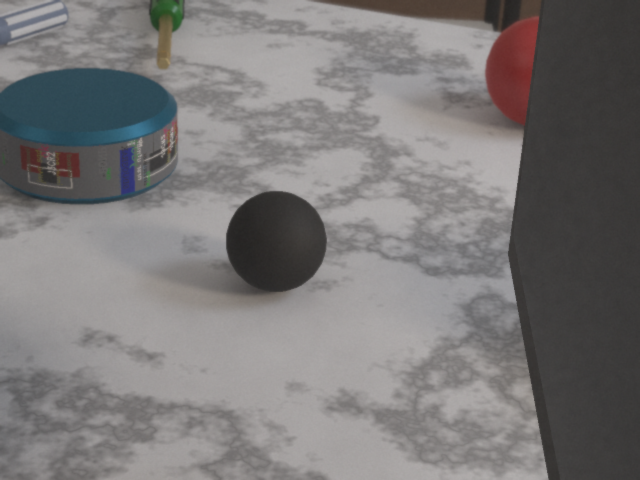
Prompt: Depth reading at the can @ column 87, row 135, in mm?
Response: 548

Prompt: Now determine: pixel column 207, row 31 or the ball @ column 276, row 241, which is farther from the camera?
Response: pixel column 207, row 31

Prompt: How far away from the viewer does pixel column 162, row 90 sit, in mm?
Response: 594

